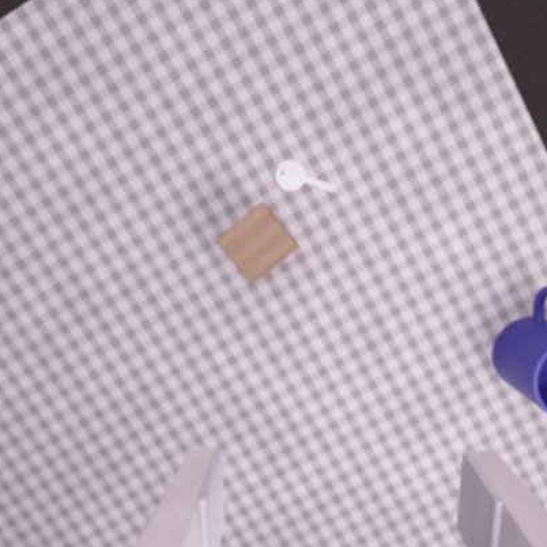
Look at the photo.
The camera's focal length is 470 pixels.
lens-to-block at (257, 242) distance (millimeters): 384
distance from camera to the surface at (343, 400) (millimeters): 458
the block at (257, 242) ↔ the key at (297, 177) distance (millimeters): 90
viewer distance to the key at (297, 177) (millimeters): 437
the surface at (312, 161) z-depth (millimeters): 438
